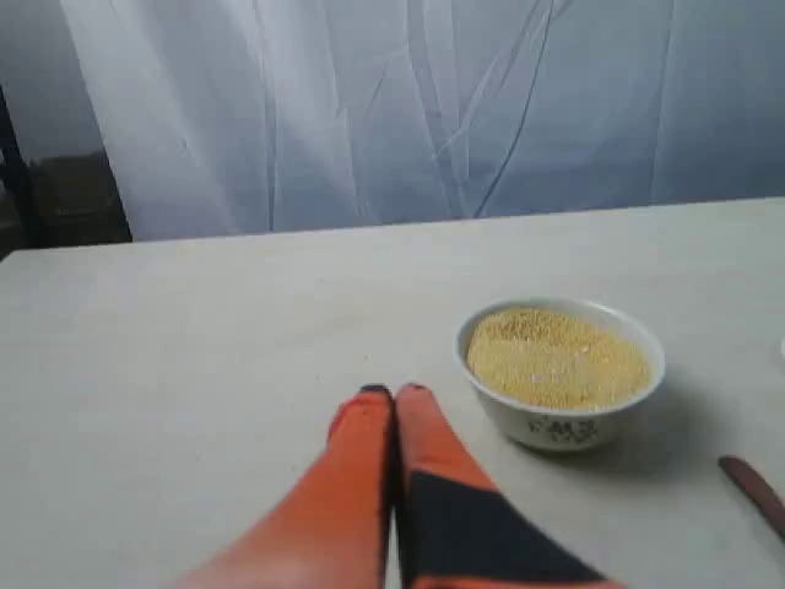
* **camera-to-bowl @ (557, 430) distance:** 334 millimetres
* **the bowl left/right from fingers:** right by 90 millimetres
